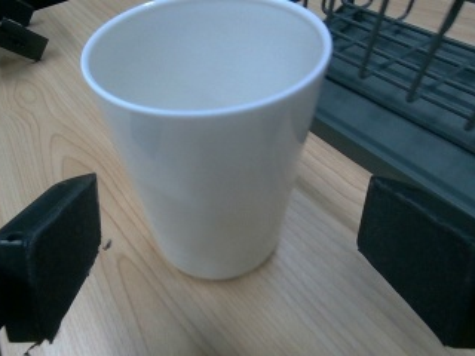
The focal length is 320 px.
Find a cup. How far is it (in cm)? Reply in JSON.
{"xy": [210, 134], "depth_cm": 7.9}
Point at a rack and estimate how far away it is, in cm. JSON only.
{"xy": [417, 95], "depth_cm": 15.5}
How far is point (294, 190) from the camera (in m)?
0.184
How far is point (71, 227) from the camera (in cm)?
7.6
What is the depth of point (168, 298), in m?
0.149
